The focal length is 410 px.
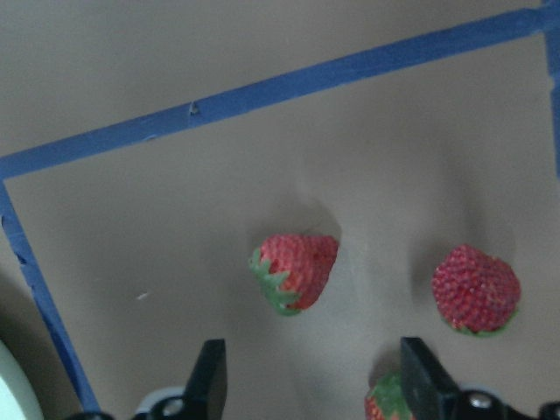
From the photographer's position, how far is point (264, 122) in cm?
16.3

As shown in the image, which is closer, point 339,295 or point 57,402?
point 339,295

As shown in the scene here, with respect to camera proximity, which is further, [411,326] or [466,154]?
[411,326]

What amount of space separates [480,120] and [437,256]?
57 millimetres

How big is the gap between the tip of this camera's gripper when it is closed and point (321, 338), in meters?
0.026

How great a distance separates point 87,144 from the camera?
17.3 cm

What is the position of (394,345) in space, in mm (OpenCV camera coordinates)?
(51, 60, 183)

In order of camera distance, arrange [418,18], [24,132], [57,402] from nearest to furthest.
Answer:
[418,18]
[24,132]
[57,402]

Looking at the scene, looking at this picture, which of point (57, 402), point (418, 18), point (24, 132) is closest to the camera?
point (418, 18)

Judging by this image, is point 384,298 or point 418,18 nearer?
point 418,18

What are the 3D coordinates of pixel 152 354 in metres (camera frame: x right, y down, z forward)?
(-0.062, 0.069, 0.197)

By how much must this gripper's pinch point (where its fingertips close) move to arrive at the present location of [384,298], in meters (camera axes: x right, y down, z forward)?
(0.033, -0.020, 0.017)

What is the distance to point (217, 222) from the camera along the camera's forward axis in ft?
0.578

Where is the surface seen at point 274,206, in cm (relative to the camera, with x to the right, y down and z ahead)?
(-0.3, -0.2, 17.2)

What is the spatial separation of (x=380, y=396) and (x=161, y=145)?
0.457ft

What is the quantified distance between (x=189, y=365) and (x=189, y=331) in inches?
0.73

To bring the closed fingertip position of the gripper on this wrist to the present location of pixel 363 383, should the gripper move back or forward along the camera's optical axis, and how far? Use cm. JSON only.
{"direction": "forward", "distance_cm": 2.9}

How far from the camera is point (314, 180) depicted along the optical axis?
0.167 m

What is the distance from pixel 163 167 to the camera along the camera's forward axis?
0.564 ft

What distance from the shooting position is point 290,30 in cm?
15.3

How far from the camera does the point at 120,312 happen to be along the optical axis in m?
0.192

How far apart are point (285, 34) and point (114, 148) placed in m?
0.085

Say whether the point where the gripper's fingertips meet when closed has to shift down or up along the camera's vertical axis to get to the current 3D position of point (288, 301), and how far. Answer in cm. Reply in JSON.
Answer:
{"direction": "up", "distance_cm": 2.4}

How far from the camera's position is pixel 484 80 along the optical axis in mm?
151

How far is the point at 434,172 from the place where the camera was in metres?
0.161

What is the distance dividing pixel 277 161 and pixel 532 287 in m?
0.119

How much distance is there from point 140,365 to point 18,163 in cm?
10.9
